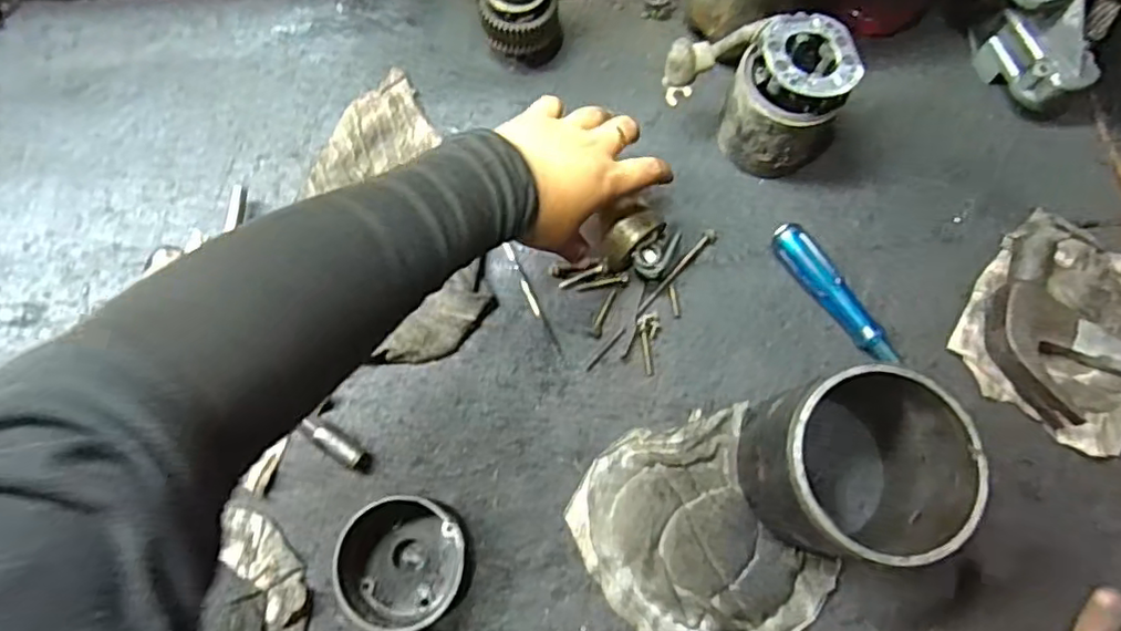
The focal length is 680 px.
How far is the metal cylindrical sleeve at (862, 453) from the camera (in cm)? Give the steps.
Opposite edges: (736, 469), (990, 470)
Real span ≈ 16.0 cm
Span in pixels = √((990 - 736)² + (470 - 469)²) = 254 px
Depth = focal length × real span / span in pixels = 680 × 16.0 / 254 = 42.8 cm
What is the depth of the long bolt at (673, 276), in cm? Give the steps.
Opposite edges: (714, 232), (636, 316)
Real span ≈ 8.8 cm
Span in pixels = √((714 - 636)² + (316 - 232)²) = 115 px
Depth = focal length × real span / span in pixels = 680 × 8.8 / 115 = 52.0 cm
